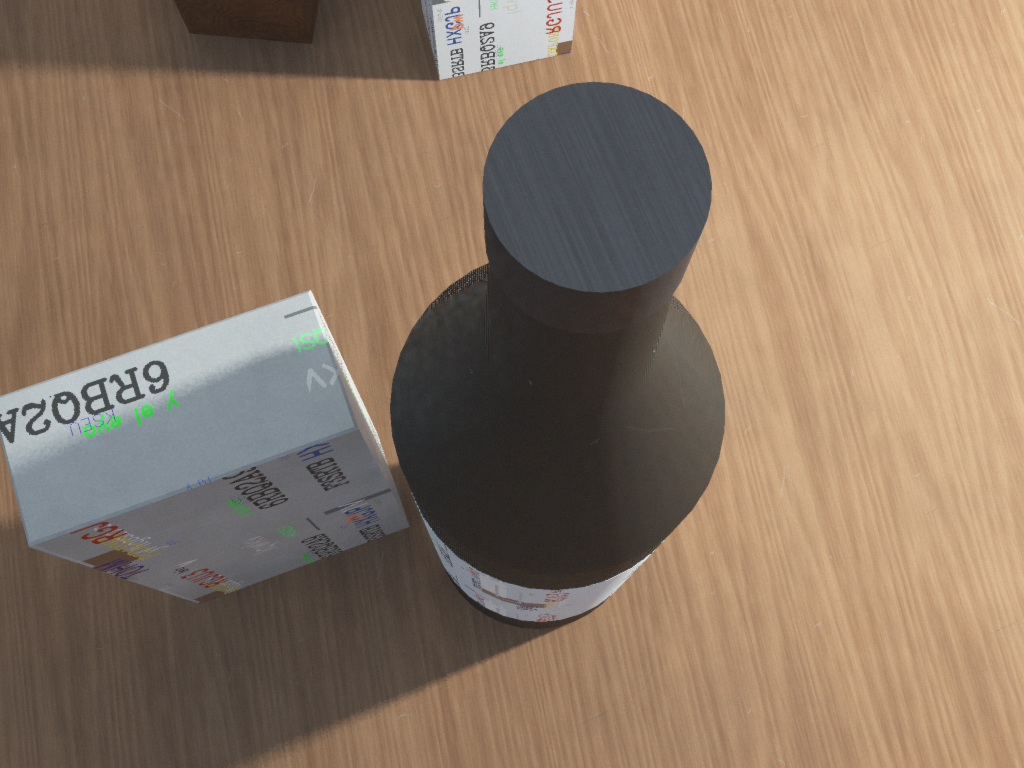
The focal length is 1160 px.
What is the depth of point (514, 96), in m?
0.490
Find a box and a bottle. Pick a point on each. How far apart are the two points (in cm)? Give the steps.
Box: pixel (203, 456), depth ~ 28.2 cm
Bottle: pixel (565, 362), depth ~ 17.9 cm
Difference in the image plane ~ 8.6 cm
Depth difference = 28.2 - 17.9 = 10.3 cm
Total distance = sqrt(difference in the image plane**2 + depth difference**2) = sqrt(8.6**2 + 10.3**2) = 13.4 cm
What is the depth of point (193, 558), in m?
0.355
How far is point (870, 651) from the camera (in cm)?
42.9
